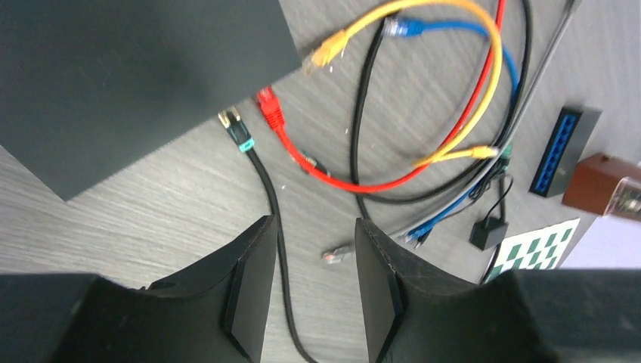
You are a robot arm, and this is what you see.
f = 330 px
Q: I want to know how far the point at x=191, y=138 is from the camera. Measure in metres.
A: Looks like 0.220 metres.
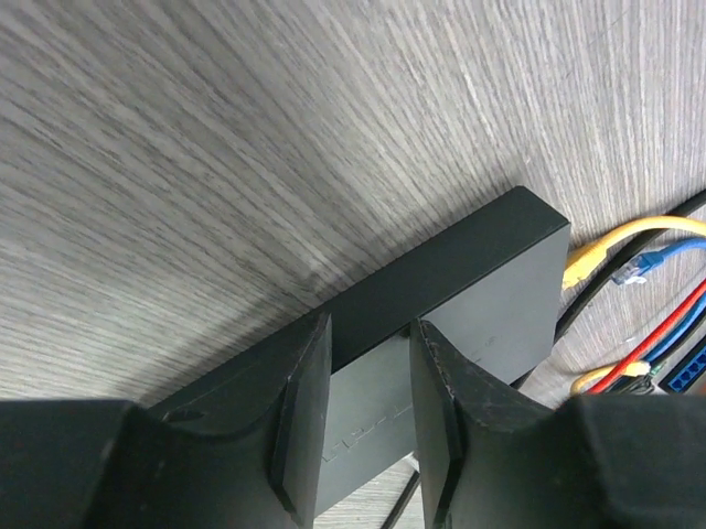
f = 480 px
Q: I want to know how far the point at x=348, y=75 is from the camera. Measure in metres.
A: Looks like 0.114 metres.
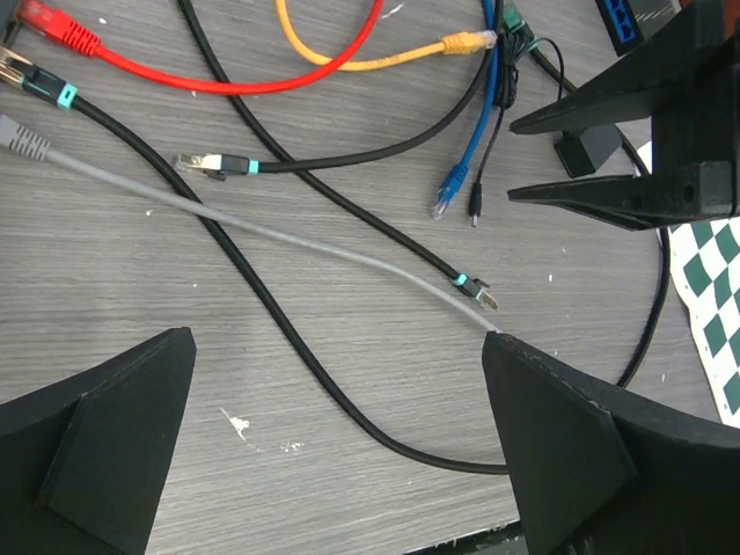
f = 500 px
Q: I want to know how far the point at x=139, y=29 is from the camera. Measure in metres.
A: Looks like 0.262 metres.
